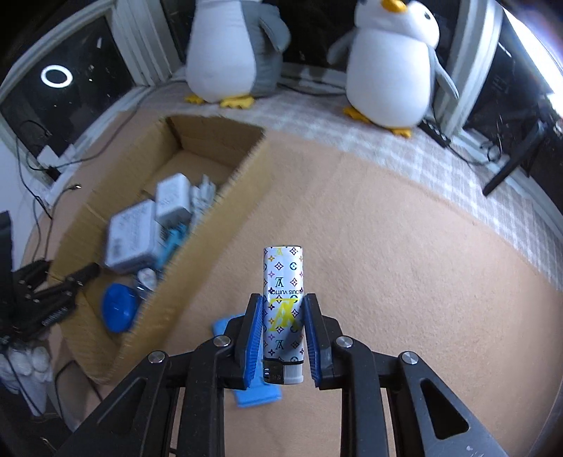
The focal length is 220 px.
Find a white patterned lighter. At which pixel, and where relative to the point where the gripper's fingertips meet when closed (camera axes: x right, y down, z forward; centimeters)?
[283, 302], offset (0.0, -0.6, -1.7)

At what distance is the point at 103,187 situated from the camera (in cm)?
18.5

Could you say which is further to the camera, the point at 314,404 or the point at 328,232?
the point at 328,232

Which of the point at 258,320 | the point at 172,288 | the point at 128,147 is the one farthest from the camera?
the point at 128,147

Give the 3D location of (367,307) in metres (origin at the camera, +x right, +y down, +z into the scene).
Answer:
(0.072, 0.054, 0.169)

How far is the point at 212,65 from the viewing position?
0.786ft

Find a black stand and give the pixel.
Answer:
[510, 165]

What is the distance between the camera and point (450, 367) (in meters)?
0.14

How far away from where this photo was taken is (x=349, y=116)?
0.898 feet

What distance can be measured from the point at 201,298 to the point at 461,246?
274 mm

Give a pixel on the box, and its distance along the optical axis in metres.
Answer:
(197, 211), 0.193 metres

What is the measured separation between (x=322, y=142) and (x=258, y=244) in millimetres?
158

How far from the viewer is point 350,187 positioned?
217 mm

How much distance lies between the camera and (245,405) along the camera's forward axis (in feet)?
0.46

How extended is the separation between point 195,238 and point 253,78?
0.29m

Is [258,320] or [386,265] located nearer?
[258,320]

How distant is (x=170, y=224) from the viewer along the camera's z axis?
198mm

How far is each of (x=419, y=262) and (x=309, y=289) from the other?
0.11 metres

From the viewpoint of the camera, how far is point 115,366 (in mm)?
98

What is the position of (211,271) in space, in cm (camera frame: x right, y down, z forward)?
(-6.5, 2.6, 19.2)
